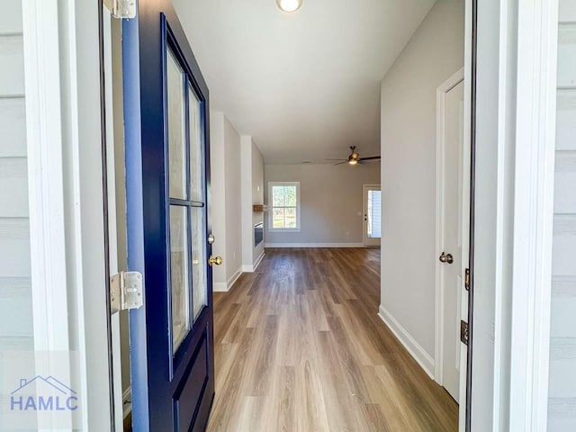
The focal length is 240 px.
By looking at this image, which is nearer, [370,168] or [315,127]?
[315,127]

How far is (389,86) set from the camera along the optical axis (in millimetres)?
2514

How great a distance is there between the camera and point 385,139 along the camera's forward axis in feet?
8.56

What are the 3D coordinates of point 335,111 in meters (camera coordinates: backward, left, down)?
(-3.67, -0.71, -1.58)

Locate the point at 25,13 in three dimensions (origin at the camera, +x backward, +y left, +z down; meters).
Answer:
(-0.54, 0.58, -0.45)

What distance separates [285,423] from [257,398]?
10.3 inches

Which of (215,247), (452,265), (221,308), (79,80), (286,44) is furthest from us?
(215,247)

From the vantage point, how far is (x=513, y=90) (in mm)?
566

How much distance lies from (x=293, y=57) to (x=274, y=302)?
2.81 meters

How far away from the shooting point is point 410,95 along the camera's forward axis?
206cm

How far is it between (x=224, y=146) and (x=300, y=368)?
3.15 m

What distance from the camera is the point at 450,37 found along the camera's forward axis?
59.6 inches

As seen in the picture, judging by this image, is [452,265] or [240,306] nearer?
[452,265]

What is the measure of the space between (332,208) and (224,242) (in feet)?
15.9

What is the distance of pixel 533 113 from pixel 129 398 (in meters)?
2.09

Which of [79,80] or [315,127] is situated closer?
[79,80]

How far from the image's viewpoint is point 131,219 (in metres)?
0.70

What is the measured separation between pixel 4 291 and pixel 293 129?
4.39 m

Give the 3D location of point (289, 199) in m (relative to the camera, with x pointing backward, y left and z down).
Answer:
(-8.01, -0.04, -0.55)

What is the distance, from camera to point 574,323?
59 cm

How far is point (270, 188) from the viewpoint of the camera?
791 cm

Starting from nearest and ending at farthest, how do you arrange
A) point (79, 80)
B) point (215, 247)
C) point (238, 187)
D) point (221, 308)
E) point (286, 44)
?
point (79, 80)
point (286, 44)
point (221, 308)
point (215, 247)
point (238, 187)

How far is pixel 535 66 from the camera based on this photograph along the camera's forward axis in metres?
0.56
